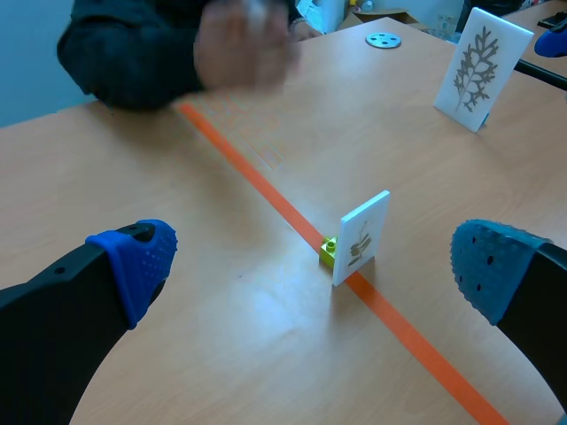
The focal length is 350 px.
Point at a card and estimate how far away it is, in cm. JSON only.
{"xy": [493, 43], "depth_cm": 45.5}
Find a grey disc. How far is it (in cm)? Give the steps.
Pixel: (383, 40)
Edges: (366, 40), (400, 40)
Size in pixels = 400 - 366 = 34 px
Real size ≈ 6.7 cm
Depth = focal length × real size / size in pixels = 350 × 6.7 / 34 = 69.0 cm
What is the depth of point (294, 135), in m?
0.491
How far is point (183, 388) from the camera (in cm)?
28.2
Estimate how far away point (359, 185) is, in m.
0.429
